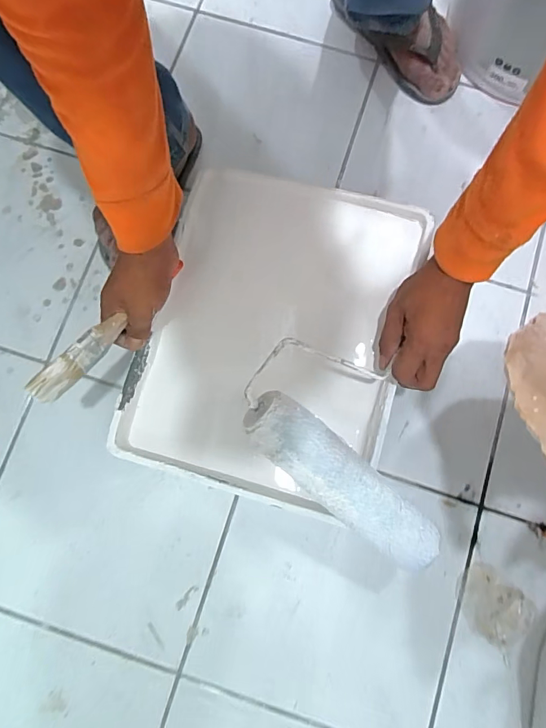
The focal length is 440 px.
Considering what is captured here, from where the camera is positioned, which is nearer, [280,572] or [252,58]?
[280,572]

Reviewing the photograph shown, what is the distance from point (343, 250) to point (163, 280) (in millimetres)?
209

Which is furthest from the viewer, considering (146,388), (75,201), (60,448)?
(75,201)

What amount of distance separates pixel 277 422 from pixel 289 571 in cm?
28.1

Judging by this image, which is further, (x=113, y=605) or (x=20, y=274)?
(x=20, y=274)

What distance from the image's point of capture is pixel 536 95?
0.983 ft

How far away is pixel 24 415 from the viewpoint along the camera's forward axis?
586 mm

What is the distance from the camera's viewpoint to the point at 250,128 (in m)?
0.661

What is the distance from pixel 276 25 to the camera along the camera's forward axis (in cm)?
70.2

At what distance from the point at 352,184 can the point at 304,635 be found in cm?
61.2

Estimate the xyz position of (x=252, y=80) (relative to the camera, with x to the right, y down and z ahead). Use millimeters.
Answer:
(-32, -440, 681)

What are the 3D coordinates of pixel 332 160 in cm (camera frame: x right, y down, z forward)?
(8.8, -30.2, 65.3)

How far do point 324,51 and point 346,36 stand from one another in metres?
0.043

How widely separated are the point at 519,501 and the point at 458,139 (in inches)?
20.40

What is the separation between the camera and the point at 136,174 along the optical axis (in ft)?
1.203

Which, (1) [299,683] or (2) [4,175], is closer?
(1) [299,683]

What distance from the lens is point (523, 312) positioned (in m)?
0.605

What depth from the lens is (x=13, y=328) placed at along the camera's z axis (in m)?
0.604

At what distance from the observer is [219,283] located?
0.535m

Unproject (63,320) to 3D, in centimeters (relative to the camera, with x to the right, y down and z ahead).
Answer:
(-29.1, -6.0, 60.9)

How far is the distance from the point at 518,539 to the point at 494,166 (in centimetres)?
45.5

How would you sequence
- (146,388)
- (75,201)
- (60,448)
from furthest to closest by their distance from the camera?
(75,201) → (60,448) → (146,388)

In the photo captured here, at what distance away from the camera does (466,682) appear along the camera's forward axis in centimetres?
52.9
